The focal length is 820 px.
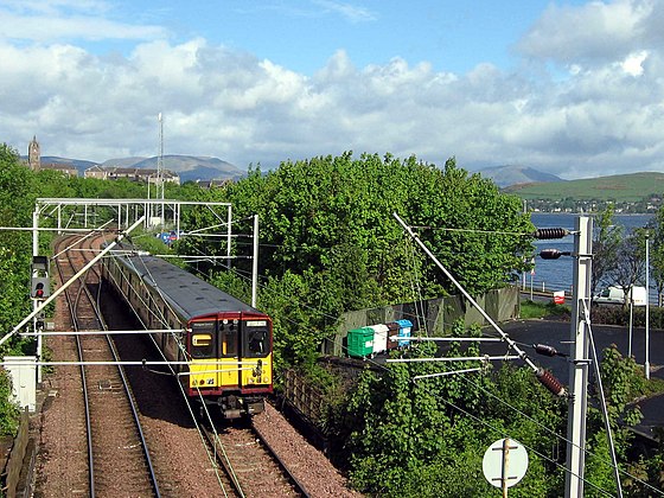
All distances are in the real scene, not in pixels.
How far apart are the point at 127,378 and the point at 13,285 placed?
4.87 meters

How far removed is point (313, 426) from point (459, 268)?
59.4ft

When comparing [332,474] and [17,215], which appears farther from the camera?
[17,215]

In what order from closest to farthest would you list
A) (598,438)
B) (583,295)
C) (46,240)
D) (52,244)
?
(583,295), (598,438), (46,240), (52,244)

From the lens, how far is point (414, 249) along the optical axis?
1526 inches

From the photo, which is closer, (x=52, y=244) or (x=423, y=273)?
(x=423, y=273)

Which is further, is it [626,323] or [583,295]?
[626,323]

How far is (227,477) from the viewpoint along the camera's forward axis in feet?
62.0

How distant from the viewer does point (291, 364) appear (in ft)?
89.2

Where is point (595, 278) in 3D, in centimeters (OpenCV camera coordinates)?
(1483, 163, 4592)

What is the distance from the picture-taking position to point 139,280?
31.1 metres

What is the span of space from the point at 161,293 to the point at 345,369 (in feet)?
21.3

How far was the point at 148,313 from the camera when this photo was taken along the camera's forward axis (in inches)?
1131

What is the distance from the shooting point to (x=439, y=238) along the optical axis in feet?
128

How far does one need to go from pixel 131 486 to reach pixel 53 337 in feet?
62.1

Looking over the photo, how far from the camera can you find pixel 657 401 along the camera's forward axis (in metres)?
25.5

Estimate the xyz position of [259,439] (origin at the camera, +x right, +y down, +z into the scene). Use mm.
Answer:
(-1901, 4967, 21518)

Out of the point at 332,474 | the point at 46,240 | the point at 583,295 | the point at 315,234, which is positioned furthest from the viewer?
the point at 46,240

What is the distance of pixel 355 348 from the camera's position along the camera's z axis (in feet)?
100

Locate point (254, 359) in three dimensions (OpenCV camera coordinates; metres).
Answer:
(-2.07, 2.95, 21.98)

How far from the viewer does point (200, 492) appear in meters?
17.7

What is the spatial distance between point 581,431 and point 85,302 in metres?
38.6

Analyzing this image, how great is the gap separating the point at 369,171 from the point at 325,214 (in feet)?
32.1
